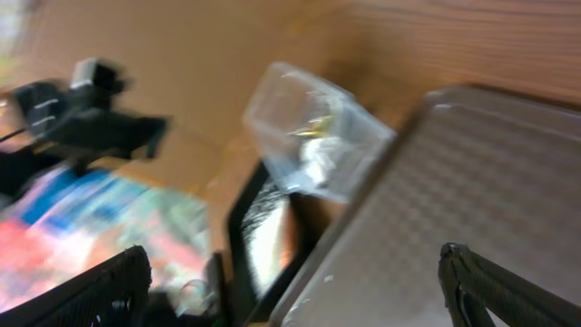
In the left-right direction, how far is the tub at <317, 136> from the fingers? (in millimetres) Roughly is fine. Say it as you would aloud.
Right by forty-one millimetres
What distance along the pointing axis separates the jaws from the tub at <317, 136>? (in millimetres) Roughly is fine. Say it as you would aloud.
Three hundred thirty-eight millimetres
